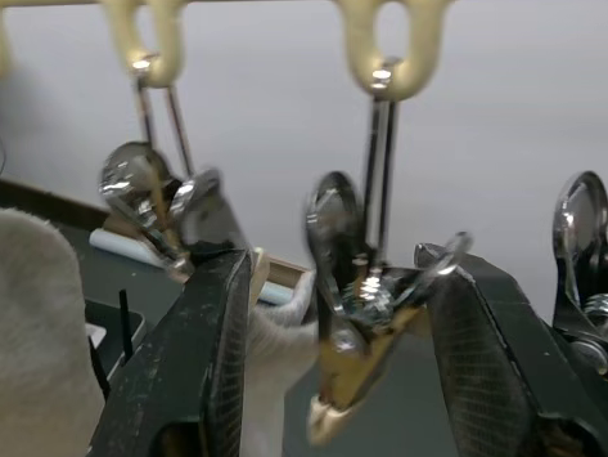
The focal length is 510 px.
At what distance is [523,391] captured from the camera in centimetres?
6.5

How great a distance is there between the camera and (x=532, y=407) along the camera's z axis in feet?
0.208

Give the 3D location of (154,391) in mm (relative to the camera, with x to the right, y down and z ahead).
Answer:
(-19, 20, 63)

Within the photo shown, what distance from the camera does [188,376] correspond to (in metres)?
0.065

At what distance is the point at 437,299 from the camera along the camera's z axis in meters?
0.099

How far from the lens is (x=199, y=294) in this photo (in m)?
0.079

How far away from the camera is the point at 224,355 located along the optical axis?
0.235 feet

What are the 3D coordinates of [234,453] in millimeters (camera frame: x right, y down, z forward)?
(-11, 35, 79)

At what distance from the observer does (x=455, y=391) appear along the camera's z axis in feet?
0.288

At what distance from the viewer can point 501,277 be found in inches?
3.33

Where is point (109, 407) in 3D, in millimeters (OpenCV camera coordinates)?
(-24, 22, 63)

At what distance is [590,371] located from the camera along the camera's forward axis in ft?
0.226
